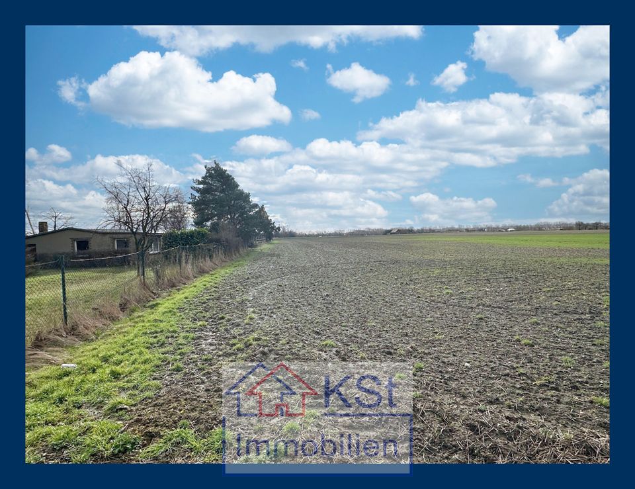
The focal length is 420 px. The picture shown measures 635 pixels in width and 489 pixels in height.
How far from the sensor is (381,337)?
7016 mm

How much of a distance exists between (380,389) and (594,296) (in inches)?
349

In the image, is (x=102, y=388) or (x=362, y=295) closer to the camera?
(x=102, y=388)

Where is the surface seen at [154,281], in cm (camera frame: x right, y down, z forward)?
(-510, 116, 1310)

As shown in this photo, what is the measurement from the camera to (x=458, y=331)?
24.5 feet

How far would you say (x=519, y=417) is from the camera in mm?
4152

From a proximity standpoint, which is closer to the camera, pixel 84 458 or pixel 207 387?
pixel 84 458

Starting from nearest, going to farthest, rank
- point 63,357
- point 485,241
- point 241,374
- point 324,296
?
point 241,374, point 63,357, point 324,296, point 485,241

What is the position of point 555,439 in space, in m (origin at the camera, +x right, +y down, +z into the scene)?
(2.16, 1.77, 3.80)

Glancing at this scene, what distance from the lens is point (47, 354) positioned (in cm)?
645

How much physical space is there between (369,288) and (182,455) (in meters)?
10.0

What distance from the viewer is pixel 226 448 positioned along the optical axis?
3654 mm

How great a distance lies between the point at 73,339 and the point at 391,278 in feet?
35.7

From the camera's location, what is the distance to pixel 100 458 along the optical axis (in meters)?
3.64

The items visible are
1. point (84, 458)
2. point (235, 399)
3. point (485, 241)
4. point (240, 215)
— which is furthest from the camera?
point (485, 241)

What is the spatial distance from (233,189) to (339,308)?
30.7 meters

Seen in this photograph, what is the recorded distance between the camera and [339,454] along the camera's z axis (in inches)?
140

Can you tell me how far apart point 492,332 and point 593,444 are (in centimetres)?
371

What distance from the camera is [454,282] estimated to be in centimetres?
1402

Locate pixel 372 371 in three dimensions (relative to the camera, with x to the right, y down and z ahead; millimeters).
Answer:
(715, 1645, 5422)

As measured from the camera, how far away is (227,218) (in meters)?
37.8

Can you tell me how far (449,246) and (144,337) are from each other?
36.9 metres

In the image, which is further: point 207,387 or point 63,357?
point 63,357
